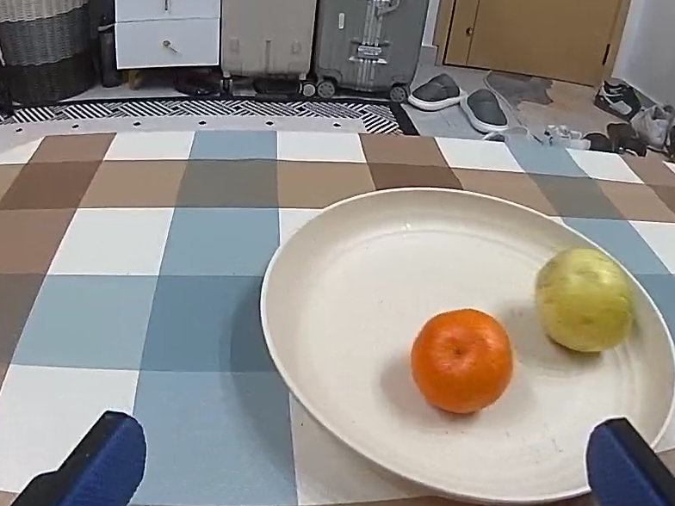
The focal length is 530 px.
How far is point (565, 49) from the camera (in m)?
2.177
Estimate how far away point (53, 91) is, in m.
1.463
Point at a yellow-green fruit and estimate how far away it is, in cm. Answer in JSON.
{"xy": [582, 286], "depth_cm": 22.6}
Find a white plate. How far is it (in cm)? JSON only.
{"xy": [380, 262], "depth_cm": 28.3}
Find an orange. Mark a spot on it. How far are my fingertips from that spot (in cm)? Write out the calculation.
Where the fingertips would meet: pixel (363, 401), depth ≈ 13.1 cm
Orange: pixel (462, 351), depth ≈ 20.3 cm
Forward = object depth − fingertip depth = 20.3 − 13.1 = 7.2 cm
Right of the fingertips ≈ 3.9 cm
Down from the fingertips ≈ 0.0 cm
Distance = √(forward² + right² + down²) = √(7.2² + 3.9² + 0.0²) = 8.2 cm
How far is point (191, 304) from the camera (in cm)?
25.1
